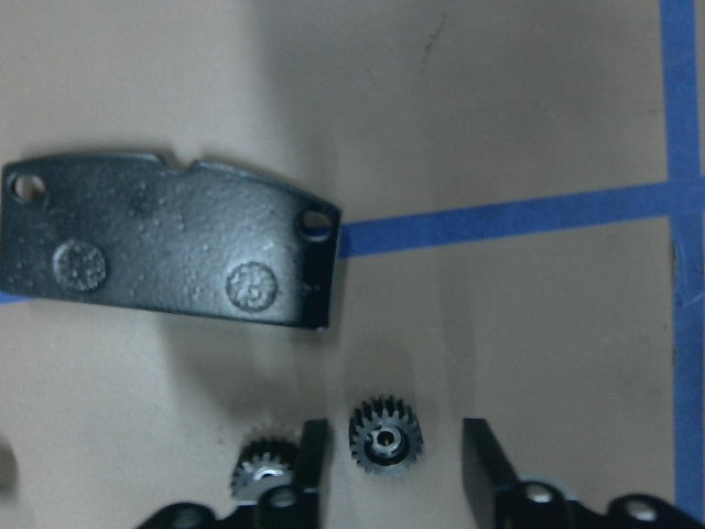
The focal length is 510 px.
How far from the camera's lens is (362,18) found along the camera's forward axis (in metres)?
0.14

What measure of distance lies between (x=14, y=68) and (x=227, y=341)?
0.09 m

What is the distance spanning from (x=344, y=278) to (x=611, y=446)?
0.338 ft

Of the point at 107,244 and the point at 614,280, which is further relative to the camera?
the point at 614,280

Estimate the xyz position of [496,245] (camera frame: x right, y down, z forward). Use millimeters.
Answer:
(42, -6, 151)

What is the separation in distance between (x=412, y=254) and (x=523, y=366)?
50 mm

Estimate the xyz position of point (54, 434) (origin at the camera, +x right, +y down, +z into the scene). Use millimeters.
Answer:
(-91, 51, 153)

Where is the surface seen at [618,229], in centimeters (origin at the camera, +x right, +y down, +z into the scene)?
(7.8, -1.1, 15.2)

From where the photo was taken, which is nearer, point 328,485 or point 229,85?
point 229,85

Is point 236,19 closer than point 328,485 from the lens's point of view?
Yes

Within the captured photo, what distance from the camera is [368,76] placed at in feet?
0.46

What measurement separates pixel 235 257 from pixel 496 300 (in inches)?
3.06

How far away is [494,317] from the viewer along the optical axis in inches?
6.10

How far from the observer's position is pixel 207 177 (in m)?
0.13

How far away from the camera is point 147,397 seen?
15.3 centimetres

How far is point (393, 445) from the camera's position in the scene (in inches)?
6.08

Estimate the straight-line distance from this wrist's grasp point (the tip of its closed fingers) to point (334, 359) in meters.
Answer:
0.04

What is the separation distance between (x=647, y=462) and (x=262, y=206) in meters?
0.15

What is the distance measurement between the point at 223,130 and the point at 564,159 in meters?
0.10

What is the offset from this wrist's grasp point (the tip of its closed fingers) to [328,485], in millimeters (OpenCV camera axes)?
(-21, 11, 1)

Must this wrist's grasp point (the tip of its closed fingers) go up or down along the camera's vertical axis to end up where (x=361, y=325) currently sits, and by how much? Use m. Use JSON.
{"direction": "up", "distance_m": 0.040}

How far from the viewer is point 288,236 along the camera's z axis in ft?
0.45

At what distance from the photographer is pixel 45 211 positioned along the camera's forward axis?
133mm

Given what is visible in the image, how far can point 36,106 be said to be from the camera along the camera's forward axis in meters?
0.14

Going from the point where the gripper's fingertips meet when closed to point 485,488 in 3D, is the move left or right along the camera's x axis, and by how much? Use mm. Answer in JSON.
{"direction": "right", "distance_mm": 20}
